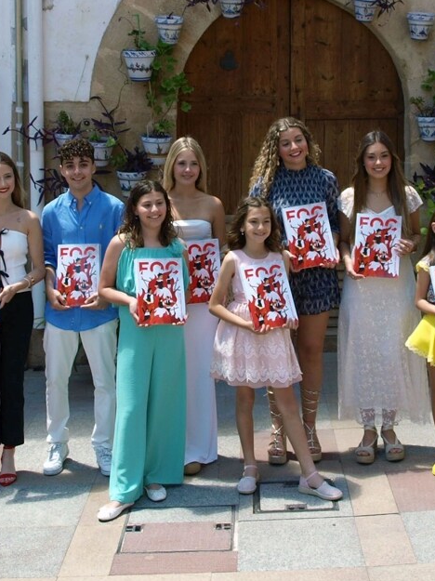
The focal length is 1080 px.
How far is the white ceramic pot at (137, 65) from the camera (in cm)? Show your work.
Endpoints: (122, 55), (156, 55)
True size ~ 22.4 cm
Size in pixels = 156 - 122 = 34 px
Distance = focal length * true size / size in pixels = 1080 * 22.4 / 34 = 711.5 cm
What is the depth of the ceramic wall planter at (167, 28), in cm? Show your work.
Endpoints: (171, 13), (171, 46)
True size ~ 21.7 cm
Size in pixels = 46 - 13 = 33 px
Distance = focal length * true size / size in pixels = 1080 * 21.7 / 33 = 710.2 cm
